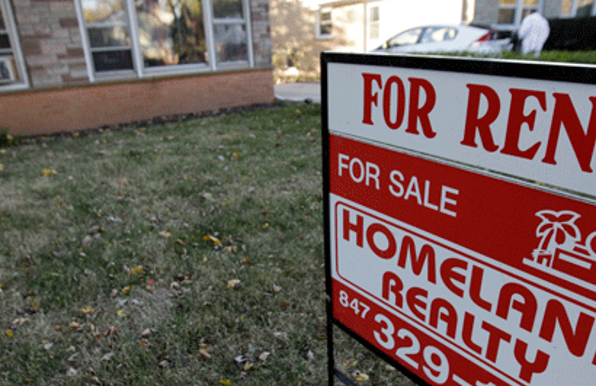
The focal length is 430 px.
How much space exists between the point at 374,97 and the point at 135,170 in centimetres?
527

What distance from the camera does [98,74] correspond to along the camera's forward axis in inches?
372

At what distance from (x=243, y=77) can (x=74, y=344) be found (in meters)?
9.32

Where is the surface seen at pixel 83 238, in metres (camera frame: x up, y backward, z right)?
(-0.46, -4.11, -2.17)

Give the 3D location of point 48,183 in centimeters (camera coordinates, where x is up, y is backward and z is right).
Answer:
(13, -565, -348)

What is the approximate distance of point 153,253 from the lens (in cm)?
389

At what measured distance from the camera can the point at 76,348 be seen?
8.96 feet

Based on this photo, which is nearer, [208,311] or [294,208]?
[208,311]

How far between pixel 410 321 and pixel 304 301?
164 centimetres

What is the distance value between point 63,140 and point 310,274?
711 cm

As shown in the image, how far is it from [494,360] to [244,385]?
1.55 metres

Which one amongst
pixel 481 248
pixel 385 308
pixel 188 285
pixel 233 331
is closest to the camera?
pixel 481 248

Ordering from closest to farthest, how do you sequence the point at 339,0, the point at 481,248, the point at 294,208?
the point at 481,248 < the point at 294,208 < the point at 339,0

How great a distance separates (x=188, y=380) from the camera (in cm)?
252

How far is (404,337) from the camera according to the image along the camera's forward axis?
1.74 metres

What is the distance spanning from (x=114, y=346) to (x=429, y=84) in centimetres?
256

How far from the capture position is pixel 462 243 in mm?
1447

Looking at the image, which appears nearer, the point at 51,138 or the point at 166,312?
the point at 166,312

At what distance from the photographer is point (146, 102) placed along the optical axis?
390 inches

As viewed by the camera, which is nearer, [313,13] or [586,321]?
[586,321]

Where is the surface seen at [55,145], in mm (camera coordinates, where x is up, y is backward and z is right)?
(921, -7918, -4706)

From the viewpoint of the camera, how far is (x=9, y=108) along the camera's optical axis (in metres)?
8.36

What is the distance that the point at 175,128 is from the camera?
906cm
